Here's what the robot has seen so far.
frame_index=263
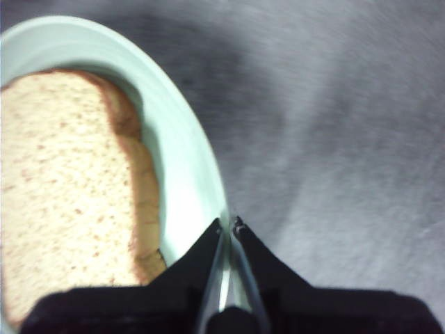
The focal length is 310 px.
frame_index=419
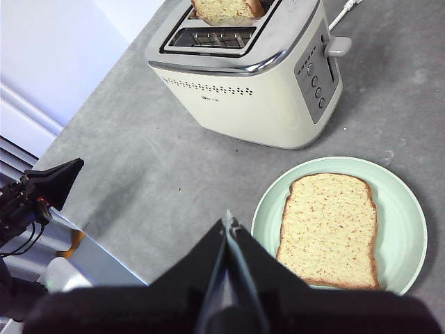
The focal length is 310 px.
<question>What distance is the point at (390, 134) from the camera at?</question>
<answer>435 mm</answer>
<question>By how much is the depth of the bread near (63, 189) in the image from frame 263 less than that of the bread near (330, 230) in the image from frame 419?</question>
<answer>224 mm</answer>
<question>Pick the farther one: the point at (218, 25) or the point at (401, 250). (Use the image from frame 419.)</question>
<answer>the point at (218, 25)</answer>
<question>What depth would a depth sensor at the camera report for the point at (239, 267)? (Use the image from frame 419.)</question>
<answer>96 mm</answer>
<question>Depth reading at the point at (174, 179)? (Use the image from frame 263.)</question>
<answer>159 mm</answer>
